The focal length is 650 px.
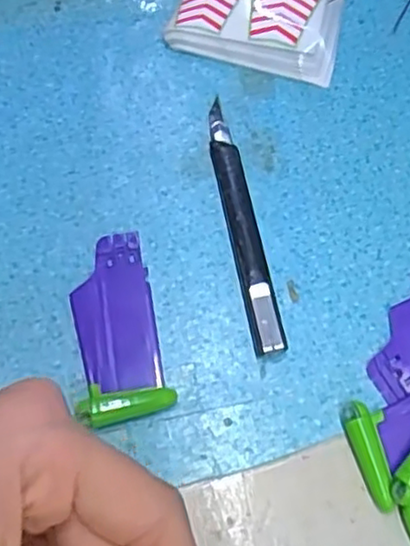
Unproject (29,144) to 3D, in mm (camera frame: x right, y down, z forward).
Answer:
(-100, -74, 372)

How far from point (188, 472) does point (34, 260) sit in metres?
0.13

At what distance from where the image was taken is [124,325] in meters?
0.34

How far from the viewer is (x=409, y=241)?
354mm

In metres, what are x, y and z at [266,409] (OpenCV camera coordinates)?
(0.030, 0.061, 0.323)

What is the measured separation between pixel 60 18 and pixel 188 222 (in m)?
0.17

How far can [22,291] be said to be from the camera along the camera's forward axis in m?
0.34

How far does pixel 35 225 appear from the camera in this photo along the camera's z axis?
0.35 meters

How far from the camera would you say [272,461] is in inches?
12.41

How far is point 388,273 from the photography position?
348mm

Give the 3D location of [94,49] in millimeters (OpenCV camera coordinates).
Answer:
(-71, -141, 399)

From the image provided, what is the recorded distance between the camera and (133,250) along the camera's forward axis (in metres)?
0.35

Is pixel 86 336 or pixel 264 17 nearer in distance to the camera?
pixel 86 336

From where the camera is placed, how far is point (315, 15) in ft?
1.24

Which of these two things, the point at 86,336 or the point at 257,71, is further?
the point at 257,71

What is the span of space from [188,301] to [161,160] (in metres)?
0.09

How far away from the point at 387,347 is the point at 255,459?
0.08 metres

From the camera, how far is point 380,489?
1.002ft

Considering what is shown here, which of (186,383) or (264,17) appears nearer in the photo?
(186,383)

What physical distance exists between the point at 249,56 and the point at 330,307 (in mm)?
163

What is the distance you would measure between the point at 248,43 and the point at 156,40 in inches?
2.37
